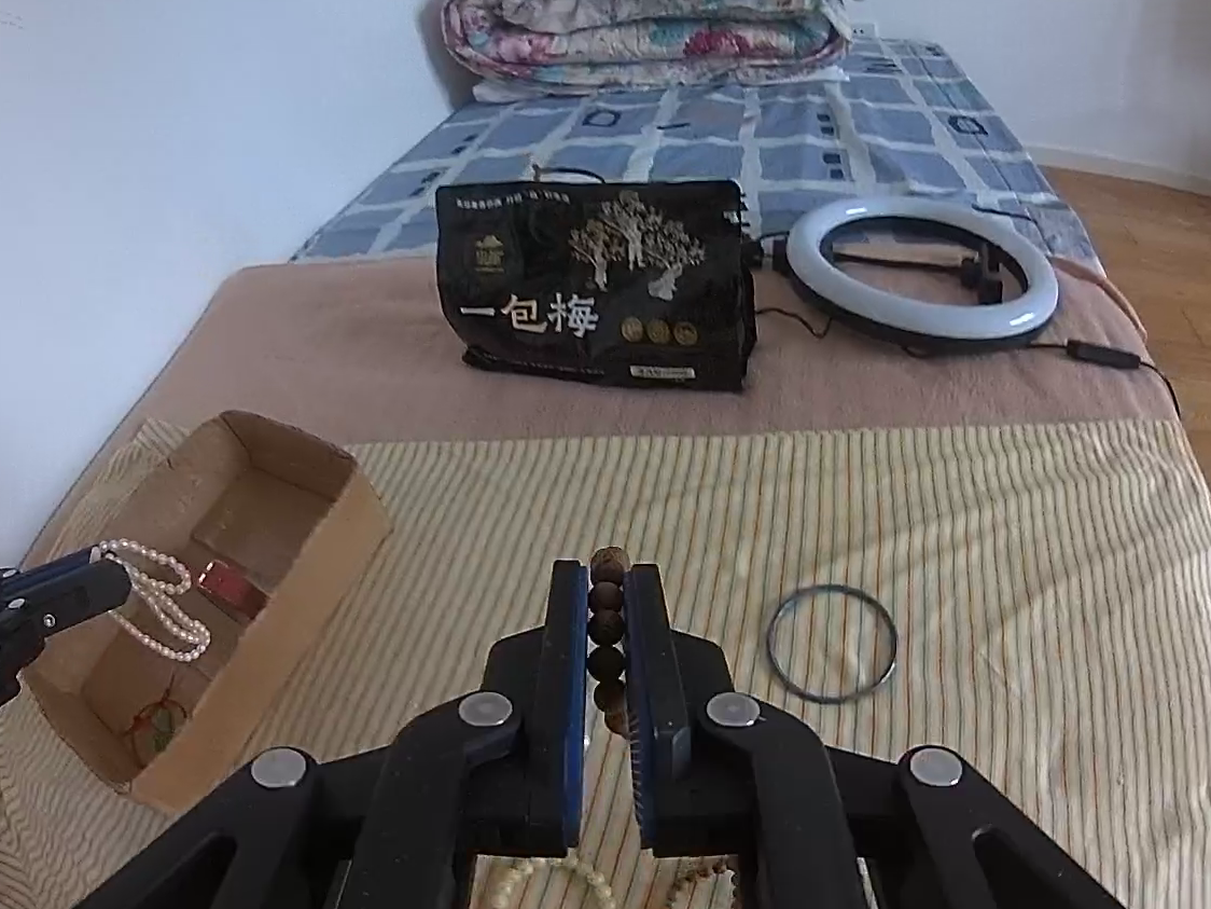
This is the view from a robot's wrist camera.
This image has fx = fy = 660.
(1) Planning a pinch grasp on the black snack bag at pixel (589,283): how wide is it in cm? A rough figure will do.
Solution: Approximately 15 cm.
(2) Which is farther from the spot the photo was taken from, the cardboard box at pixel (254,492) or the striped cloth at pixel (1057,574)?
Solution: I think the cardboard box.
